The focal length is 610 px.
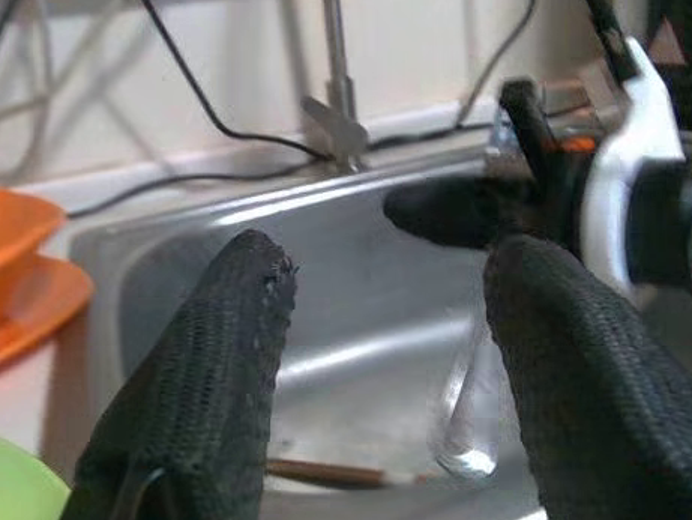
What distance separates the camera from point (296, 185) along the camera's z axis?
1.809 feet

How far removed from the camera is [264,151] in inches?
23.70

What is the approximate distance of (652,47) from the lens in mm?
584

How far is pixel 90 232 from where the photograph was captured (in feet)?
1.62

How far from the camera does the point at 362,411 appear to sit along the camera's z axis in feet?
1.76

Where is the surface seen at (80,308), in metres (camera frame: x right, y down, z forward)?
(-0.163, 0.030, 0.368)

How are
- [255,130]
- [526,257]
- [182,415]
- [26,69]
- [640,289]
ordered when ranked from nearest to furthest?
[182,415], [526,257], [640,289], [26,69], [255,130]

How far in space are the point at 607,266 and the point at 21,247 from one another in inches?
10.83

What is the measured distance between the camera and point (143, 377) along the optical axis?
67 millimetres

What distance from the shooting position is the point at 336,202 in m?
0.55

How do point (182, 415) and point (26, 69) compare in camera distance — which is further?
point (26, 69)

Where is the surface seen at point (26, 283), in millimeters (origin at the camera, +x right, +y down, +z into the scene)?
(-200, 15, 375)

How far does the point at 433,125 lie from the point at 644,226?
48.1 centimetres

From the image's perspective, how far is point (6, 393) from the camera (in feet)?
0.95

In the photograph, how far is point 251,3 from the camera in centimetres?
56.4

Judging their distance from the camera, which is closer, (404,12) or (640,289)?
(640,289)

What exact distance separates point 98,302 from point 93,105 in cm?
24.8

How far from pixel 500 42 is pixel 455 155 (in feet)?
0.59

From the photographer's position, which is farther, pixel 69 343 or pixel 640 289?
pixel 69 343

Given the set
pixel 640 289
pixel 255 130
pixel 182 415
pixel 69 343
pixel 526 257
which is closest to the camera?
pixel 182 415

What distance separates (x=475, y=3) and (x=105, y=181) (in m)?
0.43

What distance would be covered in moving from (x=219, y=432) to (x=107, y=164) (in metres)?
0.56

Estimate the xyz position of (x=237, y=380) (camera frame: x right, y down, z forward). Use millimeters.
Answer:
(-12, 13, 67)
